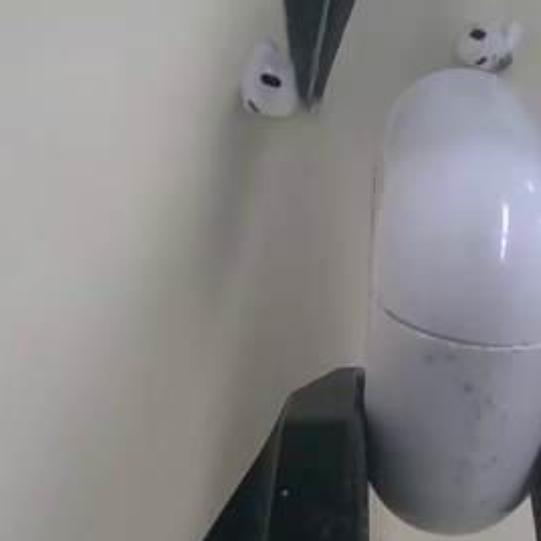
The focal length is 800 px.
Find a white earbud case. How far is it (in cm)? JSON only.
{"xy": [473, 323], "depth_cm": 6.9}
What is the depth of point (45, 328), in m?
0.187
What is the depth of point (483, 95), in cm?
8.0
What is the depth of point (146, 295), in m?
0.194
